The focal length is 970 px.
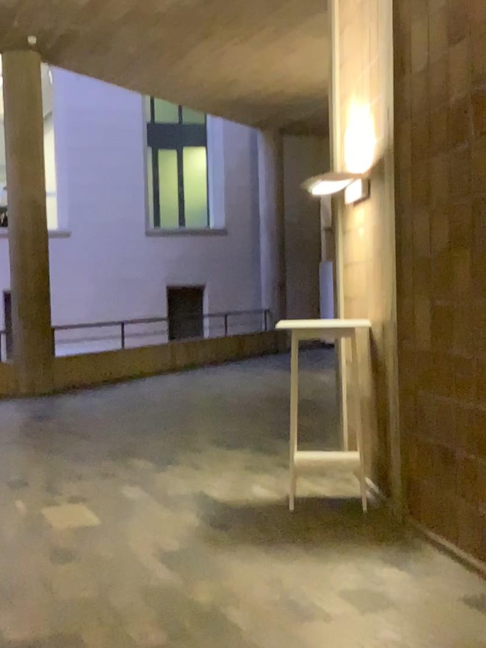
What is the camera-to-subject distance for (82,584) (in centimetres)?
451

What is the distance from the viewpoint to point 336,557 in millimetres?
4911

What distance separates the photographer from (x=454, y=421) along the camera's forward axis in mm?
4992

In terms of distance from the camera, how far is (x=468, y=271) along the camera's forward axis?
479cm

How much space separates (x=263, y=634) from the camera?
12.7 ft

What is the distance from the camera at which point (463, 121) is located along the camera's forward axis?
4.74m

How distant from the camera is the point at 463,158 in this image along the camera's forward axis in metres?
4.77

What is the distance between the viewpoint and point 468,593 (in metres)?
4.36
